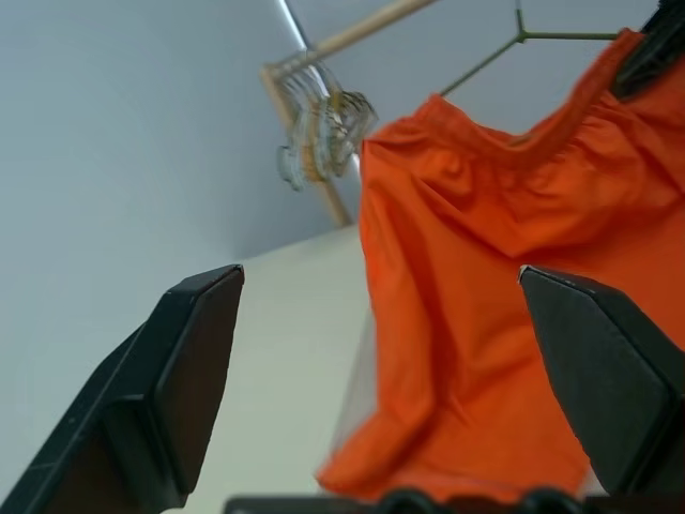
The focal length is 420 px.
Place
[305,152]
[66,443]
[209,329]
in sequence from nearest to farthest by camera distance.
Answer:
[66,443]
[209,329]
[305,152]

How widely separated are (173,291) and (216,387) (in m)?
0.021

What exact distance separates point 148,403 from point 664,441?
0.078m

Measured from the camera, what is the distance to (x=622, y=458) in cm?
7.0

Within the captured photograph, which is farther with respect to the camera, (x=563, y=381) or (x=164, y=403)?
(x=563, y=381)

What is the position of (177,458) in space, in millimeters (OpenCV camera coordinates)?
(-27, 33, 68)

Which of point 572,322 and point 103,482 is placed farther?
point 572,322

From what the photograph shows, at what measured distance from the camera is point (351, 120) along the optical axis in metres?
0.751

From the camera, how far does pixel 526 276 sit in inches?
4.11

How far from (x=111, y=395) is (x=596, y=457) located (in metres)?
0.084

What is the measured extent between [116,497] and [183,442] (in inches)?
0.45

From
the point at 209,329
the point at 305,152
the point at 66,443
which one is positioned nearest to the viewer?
the point at 66,443

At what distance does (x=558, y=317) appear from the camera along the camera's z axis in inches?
3.57

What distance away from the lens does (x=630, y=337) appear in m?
0.070

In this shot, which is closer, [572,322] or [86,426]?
[86,426]

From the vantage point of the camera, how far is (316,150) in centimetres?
66.2

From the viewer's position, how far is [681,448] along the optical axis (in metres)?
0.062

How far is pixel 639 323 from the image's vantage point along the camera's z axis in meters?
0.072

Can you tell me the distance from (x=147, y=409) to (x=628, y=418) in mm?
77

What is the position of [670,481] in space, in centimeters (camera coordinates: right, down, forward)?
(5.0, 3.4, 6.3)

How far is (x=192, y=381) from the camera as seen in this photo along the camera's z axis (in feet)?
0.235

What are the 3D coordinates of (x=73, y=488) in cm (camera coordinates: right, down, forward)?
(-3.6, 3.1, 5.6)

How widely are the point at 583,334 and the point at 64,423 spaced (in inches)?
3.53
